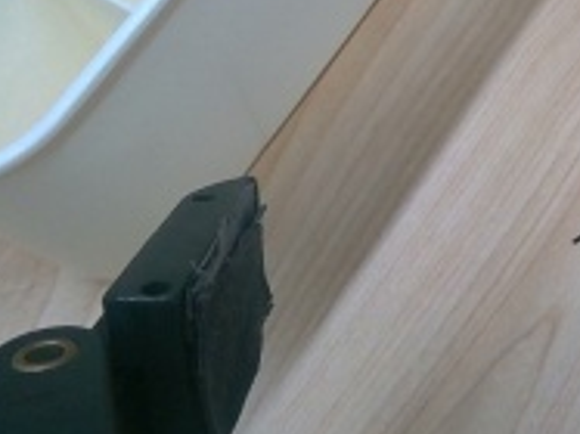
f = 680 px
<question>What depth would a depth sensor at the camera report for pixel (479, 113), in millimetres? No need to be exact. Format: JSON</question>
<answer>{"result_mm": 186}</answer>
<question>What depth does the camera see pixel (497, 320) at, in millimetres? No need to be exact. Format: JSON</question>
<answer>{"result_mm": 164}</answer>
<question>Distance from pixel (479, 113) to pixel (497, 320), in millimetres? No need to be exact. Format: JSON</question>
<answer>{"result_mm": 60}</answer>
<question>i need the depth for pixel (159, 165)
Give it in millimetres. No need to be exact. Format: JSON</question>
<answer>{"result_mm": 150}</answer>
